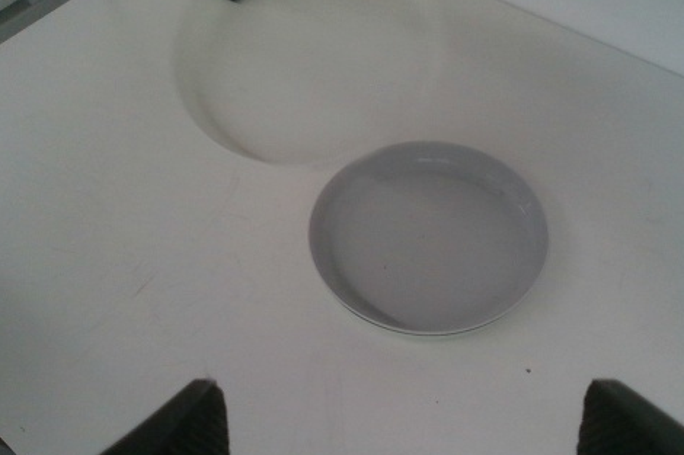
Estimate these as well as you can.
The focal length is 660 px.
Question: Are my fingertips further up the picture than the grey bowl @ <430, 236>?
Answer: Nope.

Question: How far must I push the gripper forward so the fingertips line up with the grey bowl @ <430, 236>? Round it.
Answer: The forward distance from the fingertips along the approach axis to the grey bowl @ <430, 236> is 0.39 m.

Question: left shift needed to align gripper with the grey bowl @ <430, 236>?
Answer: nope

